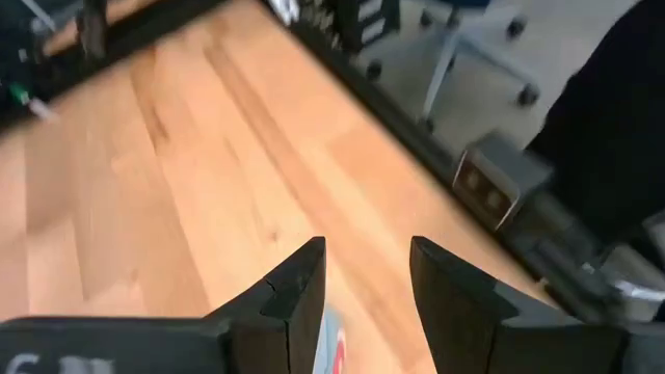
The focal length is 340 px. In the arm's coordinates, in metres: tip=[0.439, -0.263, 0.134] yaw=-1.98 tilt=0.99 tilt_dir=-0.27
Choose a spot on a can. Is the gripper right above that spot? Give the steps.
Can: pixel (331, 348)
Where the gripper would land: (395, 338)
Error right in the image ≈ -0.041 m
Error up in the image ≈ -0.005 m
Image right, in the arm's axes = (cos(yaw), sin(yaw)) = (cos(-1.98), sin(-1.98)) = (-0.398, -0.917)
Image up, in the arm's axes = (-sin(yaw), cos(yaw)) = (0.917, -0.398)
Move = error right * image right + error up * image up = -0.041 * (-0.398, -0.917) + (-0.005) * (0.917, -0.398) = (0.012, 0.040) m
Target = tip + move = (0.439, -0.263) + (0.012, 0.040) = (0.451, -0.223) m
Length of the move = sqrt(0.012^2 + 0.040^2) = 0.042 m
Lined up (within 0.02 m)? 0.042 >= 0.02, so no
